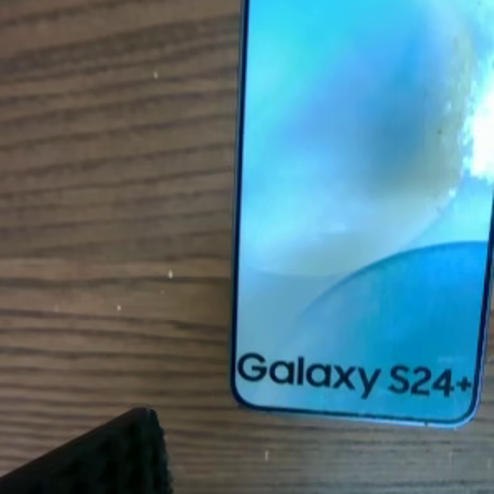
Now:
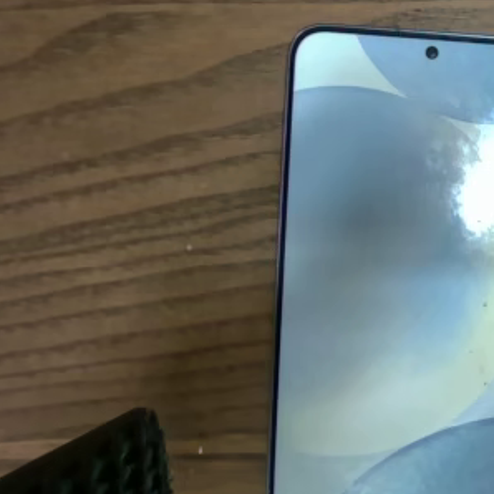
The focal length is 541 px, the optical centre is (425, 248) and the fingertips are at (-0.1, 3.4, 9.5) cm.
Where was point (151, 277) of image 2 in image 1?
[120, 105]
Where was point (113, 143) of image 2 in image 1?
out of view
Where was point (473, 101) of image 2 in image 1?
out of view
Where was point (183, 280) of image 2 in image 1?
[150, 108]
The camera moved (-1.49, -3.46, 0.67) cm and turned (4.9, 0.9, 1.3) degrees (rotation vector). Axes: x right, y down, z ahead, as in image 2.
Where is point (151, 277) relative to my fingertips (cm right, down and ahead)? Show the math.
In image 1: (120, 105)
Lens distortion: small
Without the rotation = (120, 105) rotated by (-4.9, -0.9, -1.3) degrees = (112, 159)
Shift in y = 159 - 277 = -118 px
Pixels from centre = 159 - 248 = -89 px
Depth = (focal length × move down - pixels from centre × move ahead) / shift = (541 × (-3.46) - (-89) × 0.67) / (-118) = (-1871.86 - (-59.63)) / (-118) = -1812.23 / (-118) = 15.4 cm
Right of the camera = (x - centre x) × depth / focal length = (151 - 425) × 15.4 / 541 = -7.8 cm
Down from the camera = (y - centre y) × depth / focal length = (277 - 248) × 15.4 / 541 = 0.8 cm
From the fingertips = (right, down, depth) - fingertips = (-7.8, 0.8, 15.4) - (-0.1, 3.4, 9.5) = (-7.7, -2.6, 5.9) cm
Would closing now pinch that exact spot? no
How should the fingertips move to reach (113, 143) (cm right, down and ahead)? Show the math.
In image 1: out of view, so can't triangulate
Estimated depth ≈ 14.7 cm
Right of the camera = (x - centre x) × depth / focal length = (113 - 425) × 14.7 / 541 = -8.5 cm
Down from the camera = (y - centre y) × depth / focal length = (143 - 248) × 14.7 / 541 = -2.9 cm
From the fingertips = (right, down, depth) - fingertips = (-8.5, -2.9, 14.7) - (-0.1, 3.4, 9.5) = (-8.4, -6.3, 5.2) cm
Would closing now pinch that exact spot? no
